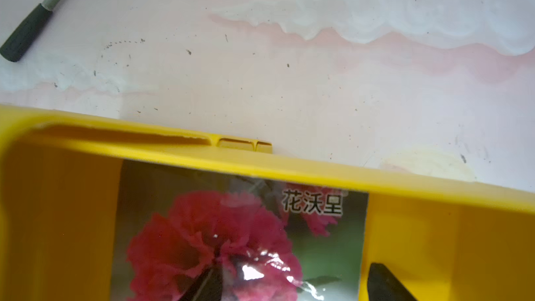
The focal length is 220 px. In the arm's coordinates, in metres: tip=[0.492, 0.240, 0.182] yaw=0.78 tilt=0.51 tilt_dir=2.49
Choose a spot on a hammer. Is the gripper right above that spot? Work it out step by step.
Hammer: at (36, 23)
Spot straight below the gripper: (295, 273)
Gap right in the image ≈ -0.336 m
Gap up in the image ≈ 0.207 m
Image right, in the arm's axes = (cos(yaw), sin(yaw)) = (cos(0.78), sin(0.78)) = (0.711, 0.703)
Image up, in the arm's axes = (-sin(yaw), cos(yaw)) = (-0.703, 0.711)
Move = gap right * image right + gap up * image up = -0.336 * (0.711, 0.703) + 0.207 * (-0.703, 0.711) = (-0.384, -0.089) m
Target = tip + move = (0.492, 0.240) + (-0.384, -0.089) = (0.108, 0.151) m
Distance to move = sqrt((-0.384)^2 + (-0.089)^2) = 0.394 m
Lined up (within 0.02 m)? 0.394 >= 0.02, so no
